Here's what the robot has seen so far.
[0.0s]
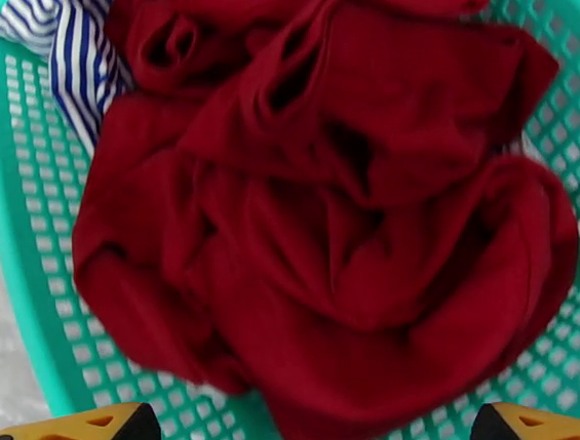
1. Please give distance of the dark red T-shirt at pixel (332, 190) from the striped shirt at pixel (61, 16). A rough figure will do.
17 cm
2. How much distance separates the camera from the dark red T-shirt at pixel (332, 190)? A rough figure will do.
16 cm
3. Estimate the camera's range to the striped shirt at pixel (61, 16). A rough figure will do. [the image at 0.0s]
19 cm
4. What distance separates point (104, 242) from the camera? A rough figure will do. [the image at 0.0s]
18 cm
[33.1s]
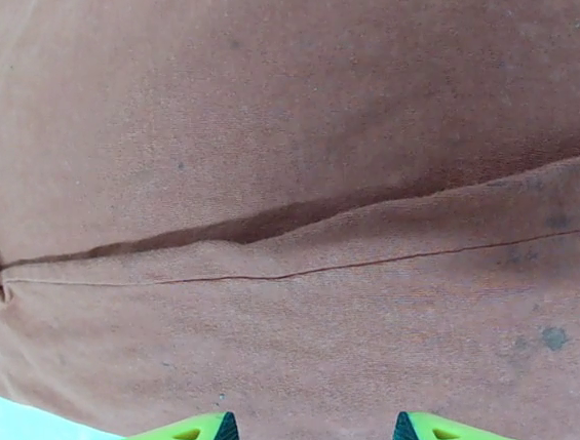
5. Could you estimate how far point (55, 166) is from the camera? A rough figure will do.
18 cm
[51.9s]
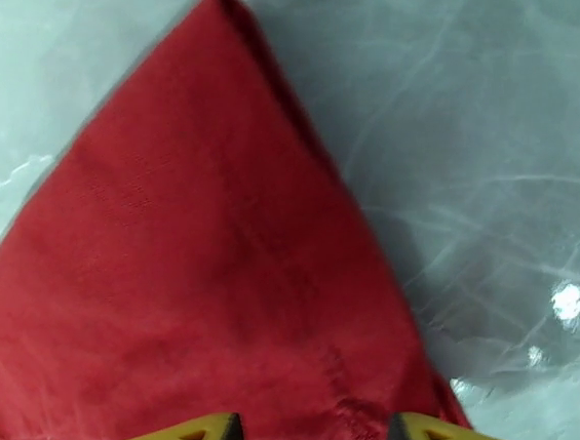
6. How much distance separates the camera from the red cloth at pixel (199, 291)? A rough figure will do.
11 cm
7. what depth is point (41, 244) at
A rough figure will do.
13 cm
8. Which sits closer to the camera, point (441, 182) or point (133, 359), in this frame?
point (441, 182)
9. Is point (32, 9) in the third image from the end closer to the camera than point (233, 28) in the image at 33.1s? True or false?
false
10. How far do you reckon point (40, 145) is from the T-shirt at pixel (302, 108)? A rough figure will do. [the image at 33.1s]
13 cm
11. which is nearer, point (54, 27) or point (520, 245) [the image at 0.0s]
point (520, 245)
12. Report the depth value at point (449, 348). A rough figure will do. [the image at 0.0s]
14 cm
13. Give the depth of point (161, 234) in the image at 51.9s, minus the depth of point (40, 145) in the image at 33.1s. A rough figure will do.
-7 cm
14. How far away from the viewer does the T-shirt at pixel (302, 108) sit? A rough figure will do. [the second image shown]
13 cm
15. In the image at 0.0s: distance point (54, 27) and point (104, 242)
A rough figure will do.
13 cm
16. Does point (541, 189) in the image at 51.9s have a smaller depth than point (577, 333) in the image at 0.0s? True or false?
true
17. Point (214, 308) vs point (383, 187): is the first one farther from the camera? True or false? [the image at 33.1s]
true
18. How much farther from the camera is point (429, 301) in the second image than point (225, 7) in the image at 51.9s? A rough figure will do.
5 cm
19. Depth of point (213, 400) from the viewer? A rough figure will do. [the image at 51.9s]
12 cm
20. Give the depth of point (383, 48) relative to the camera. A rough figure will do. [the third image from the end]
14 cm
